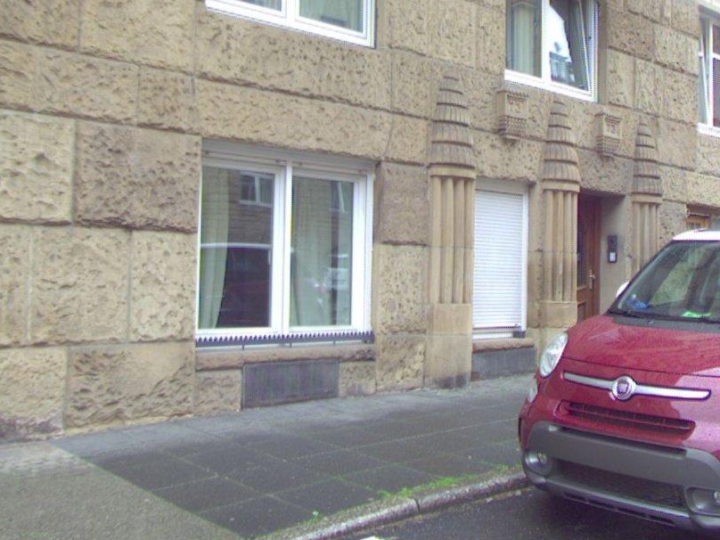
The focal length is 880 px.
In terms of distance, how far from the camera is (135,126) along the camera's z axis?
676 cm

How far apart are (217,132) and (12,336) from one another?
2.28m

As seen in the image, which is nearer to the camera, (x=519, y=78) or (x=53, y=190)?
(x=53, y=190)

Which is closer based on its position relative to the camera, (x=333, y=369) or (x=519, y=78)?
(x=333, y=369)

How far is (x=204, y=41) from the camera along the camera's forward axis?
7160 mm

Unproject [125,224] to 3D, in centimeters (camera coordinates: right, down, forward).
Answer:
(-179, -34, 670)

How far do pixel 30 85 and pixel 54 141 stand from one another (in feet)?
1.31

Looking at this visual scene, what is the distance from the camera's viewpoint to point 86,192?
6485mm

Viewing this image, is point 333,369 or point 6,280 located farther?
point 333,369

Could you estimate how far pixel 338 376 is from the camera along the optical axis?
8.20m

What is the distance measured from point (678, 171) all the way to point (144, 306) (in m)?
8.23

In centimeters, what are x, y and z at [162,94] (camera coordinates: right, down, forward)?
(-156, -133, 690)

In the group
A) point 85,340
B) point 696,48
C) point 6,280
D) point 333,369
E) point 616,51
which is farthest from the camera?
point 696,48

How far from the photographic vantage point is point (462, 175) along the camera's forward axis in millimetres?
8969

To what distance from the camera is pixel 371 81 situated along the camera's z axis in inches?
329

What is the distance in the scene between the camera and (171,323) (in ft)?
23.0

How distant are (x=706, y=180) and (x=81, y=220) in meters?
9.40

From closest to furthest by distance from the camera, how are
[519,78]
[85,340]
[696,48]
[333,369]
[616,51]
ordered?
[85,340] < [333,369] < [519,78] < [616,51] < [696,48]

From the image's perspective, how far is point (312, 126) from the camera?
25.9ft

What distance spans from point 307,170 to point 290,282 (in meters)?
1.04

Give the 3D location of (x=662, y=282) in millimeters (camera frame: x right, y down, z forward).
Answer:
(1971, 81, 5820)

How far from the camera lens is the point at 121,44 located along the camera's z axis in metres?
6.62

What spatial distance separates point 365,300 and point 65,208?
3.21 metres
